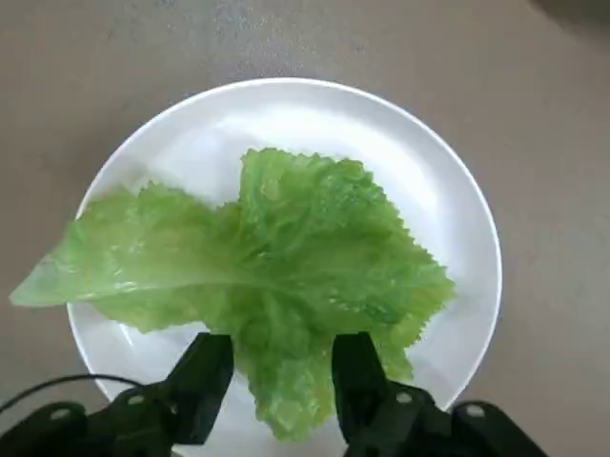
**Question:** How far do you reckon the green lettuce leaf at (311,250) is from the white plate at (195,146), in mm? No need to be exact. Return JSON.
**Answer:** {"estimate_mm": 64}

